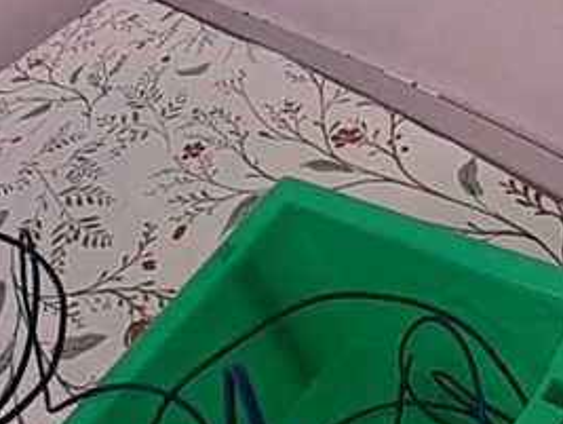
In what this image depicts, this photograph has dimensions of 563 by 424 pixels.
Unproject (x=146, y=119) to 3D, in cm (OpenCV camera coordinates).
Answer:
(-8.7, -6.0, 45.7)

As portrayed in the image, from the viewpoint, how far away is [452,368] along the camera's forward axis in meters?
0.228

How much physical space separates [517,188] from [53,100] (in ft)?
1.186

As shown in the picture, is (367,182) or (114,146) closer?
(367,182)

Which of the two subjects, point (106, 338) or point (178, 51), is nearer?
point (106, 338)

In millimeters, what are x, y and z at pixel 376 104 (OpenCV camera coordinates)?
(52, -60, 392)

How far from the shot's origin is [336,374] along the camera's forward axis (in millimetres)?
268

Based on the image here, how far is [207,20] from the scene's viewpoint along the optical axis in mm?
547

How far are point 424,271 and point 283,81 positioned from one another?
255 millimetres

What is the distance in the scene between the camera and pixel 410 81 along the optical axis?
1.381ft

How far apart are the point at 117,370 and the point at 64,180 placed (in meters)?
0.262

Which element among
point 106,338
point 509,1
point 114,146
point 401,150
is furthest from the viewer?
point 114,146

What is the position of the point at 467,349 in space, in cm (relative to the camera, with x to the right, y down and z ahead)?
(5.7, 4.1, 21.2)

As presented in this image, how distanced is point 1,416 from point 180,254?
0.119 metres

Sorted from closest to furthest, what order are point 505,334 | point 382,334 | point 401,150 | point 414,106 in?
point 505,334
point 382,334
point 401,150
point 414,106

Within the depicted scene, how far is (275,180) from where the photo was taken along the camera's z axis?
37.1cm

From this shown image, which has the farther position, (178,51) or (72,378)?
(178,51)

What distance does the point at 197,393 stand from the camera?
8.61 inches

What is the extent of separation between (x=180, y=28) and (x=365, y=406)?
370 millimetres

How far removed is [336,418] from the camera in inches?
10.07

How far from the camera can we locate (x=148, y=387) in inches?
8.03

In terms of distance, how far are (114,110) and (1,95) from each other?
157mm

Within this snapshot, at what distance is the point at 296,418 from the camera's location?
26.1cm
